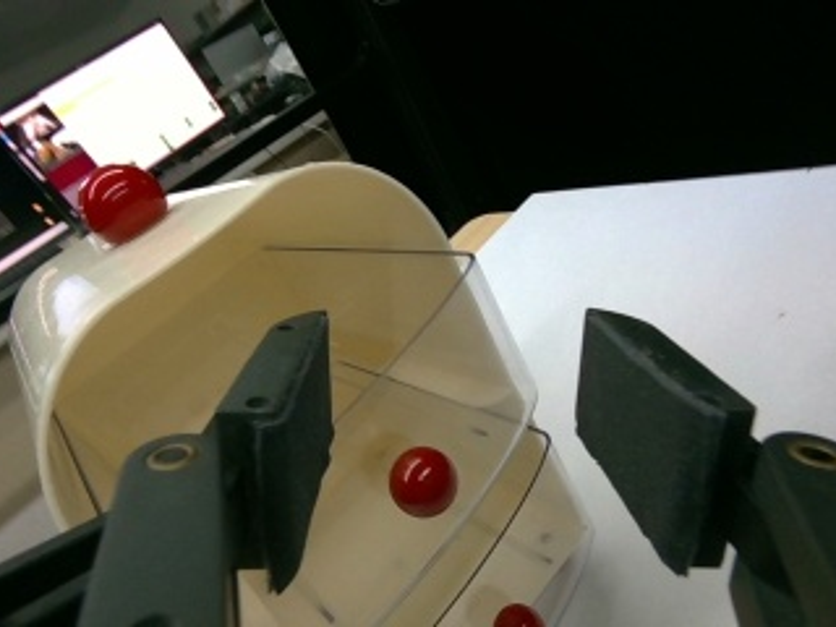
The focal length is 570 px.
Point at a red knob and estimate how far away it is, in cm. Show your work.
Pixel: (124, 202)
Edges: (88, 221), (153, 177)
Span in the image = √((153 - 88)² + (221 - 177)²) = 78 px
Real span ≈ 2.4 cm
Depth = focal length · real span / span in the image = 570 · 2.4 / 78 = 17.5 cm
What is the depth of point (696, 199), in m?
0.442
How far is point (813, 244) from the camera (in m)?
0.344
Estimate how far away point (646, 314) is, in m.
0.366
